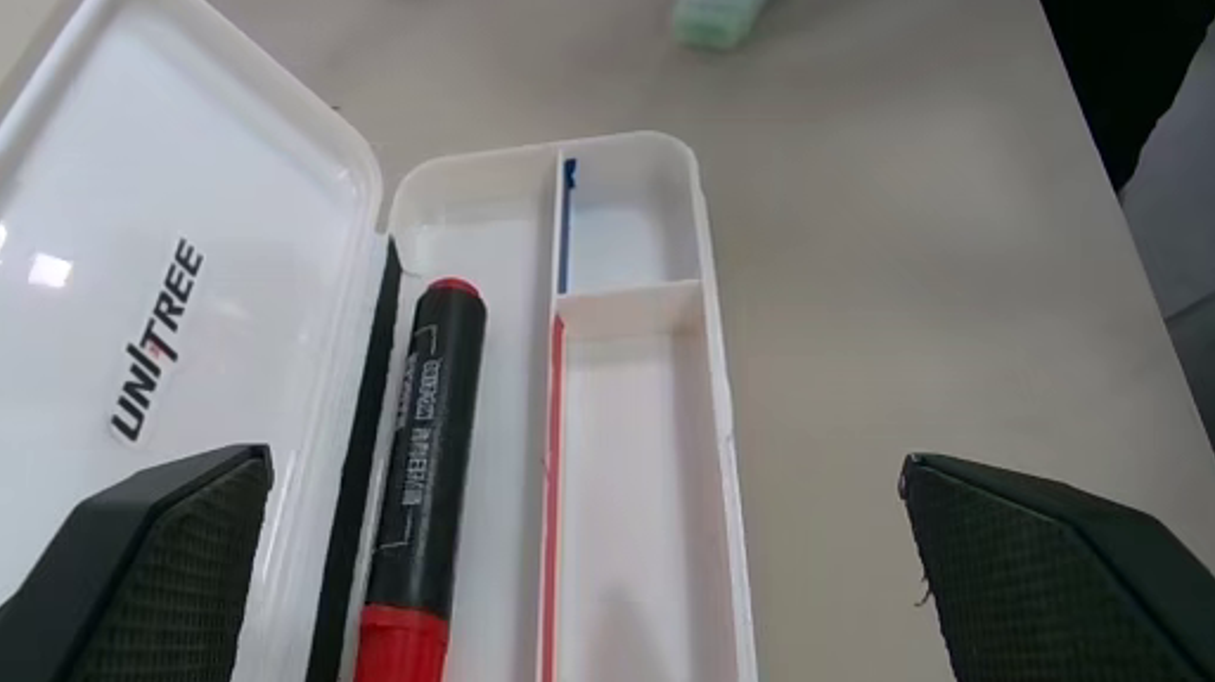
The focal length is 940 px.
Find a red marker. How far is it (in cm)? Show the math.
Position in the image: (410, 595)
Edge pixels: (377, 532), (454, 542)
Span in the image = sqrt((454 - 377)**2 + (542 - 532)**2) = 78 px
True span ~ 1.7 cm
Depth = focal length * true span / span in the image = 940 * 1.7 / 78 = 20.5 cm
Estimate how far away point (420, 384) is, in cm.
22.5
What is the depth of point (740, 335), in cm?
23.0
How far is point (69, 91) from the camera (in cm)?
17.4
